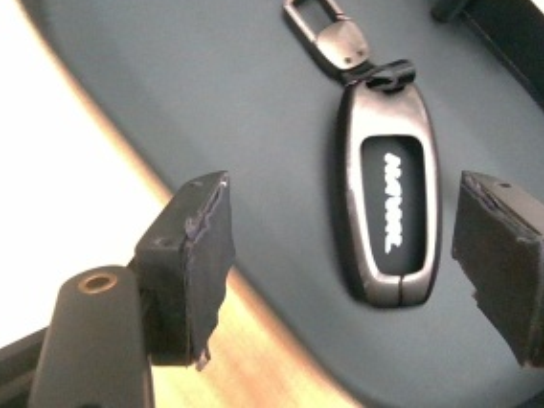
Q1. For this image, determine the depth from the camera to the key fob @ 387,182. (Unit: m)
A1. 0.16

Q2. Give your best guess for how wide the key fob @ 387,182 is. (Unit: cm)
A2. 4

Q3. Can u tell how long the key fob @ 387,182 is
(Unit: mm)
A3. 84

